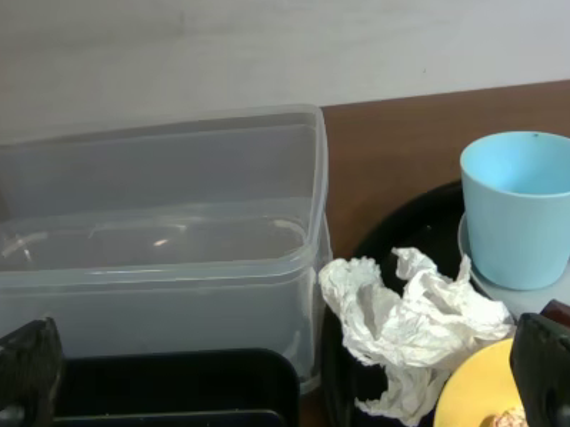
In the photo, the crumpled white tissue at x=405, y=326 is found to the right of the gripper.
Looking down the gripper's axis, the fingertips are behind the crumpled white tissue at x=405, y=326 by 4.4 inches.
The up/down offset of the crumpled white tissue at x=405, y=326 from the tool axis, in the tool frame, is 4.1 inches down.
